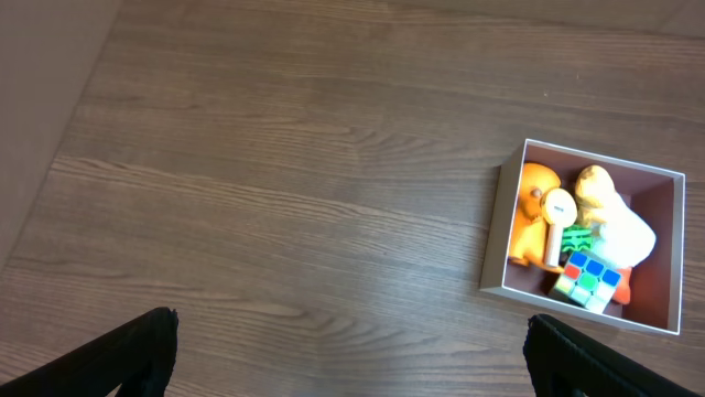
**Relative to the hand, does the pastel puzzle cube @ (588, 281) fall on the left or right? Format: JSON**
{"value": "right"}

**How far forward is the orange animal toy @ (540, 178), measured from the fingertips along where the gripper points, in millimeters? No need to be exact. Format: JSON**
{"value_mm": 362}

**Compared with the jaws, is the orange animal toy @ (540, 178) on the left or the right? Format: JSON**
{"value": "right"}

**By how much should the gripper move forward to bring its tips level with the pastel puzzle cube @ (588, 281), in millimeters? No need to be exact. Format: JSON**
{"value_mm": 270}

